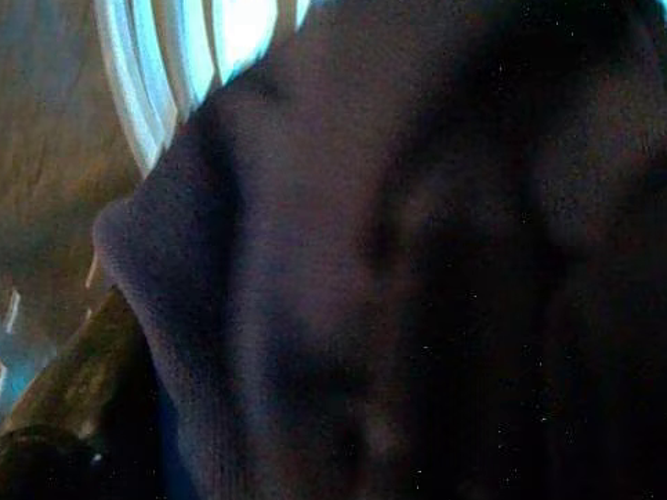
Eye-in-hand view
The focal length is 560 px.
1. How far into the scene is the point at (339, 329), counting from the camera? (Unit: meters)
0.065
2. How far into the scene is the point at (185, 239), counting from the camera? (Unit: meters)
0.066
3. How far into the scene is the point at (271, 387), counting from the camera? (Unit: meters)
0.062
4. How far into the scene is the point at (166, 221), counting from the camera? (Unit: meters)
0.067
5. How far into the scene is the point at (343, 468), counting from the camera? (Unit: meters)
0.061
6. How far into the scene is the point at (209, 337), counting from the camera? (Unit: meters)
0.063
